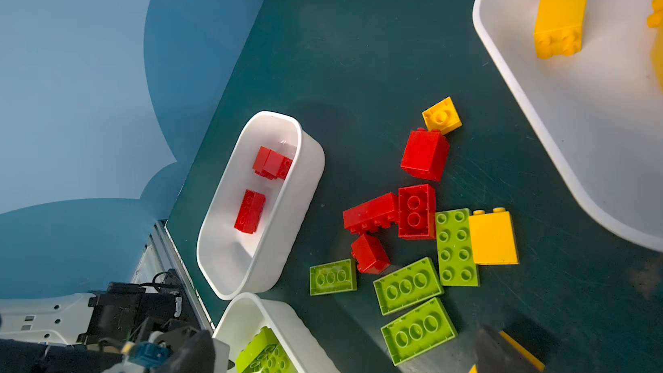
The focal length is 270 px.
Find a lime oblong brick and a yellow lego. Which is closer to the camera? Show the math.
Lime oblong brick: at (407, 286), depth ≈ 26.7 cm
Yellow lego: at (564, 3), depth ≈ 22.3 cm
Depths: 22.3 < 26.7
Answer: yellow lego
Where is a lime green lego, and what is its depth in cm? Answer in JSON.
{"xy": [423, 329], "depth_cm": 24.6}
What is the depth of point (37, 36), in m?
0.512
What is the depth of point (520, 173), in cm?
23.9
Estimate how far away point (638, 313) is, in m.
0.176
